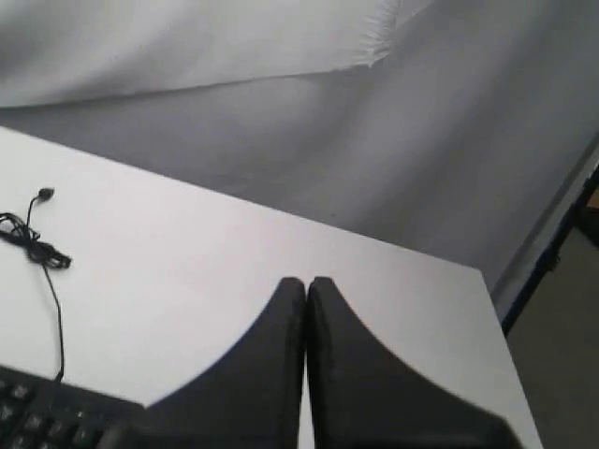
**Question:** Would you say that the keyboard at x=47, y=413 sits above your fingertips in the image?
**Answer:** No.

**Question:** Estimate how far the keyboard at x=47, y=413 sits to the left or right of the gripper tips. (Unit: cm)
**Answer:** Left: 19.8 cm.

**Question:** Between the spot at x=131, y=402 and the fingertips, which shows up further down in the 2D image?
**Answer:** The spot at x=131, y=402.

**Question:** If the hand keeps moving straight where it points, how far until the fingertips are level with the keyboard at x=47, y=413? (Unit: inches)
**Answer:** 7.4 in.

